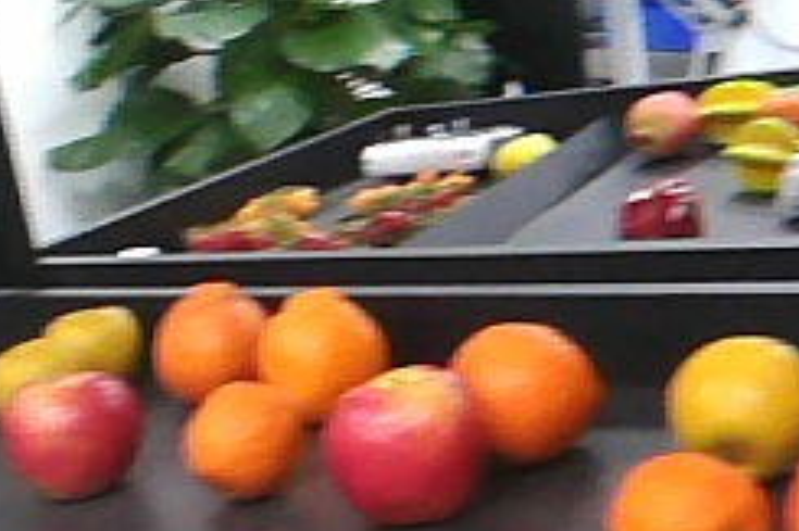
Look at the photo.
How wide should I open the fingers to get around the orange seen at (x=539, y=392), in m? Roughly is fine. Somewhere near 0.08 m.
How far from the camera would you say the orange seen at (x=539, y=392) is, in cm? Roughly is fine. 99 cm, roughly.
